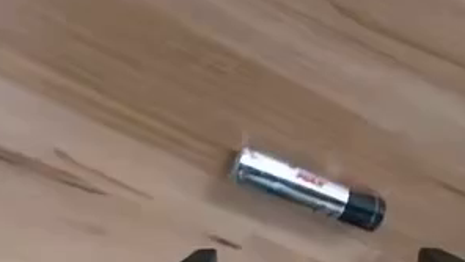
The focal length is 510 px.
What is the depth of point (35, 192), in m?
0.131
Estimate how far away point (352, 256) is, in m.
0.150
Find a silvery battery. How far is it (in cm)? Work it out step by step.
Pixel: (305, 190)
Opposite edges: (231, 161), (383, 216)
Span in pixels = √((383 - 231)² + (216 - 161)²) = 162 px
Real span ≈ 4.4 cm
Depth = focal length × real span / span in pixels = 510 × 4.4 / 162 = 13.9 cm
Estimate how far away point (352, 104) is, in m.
0.129
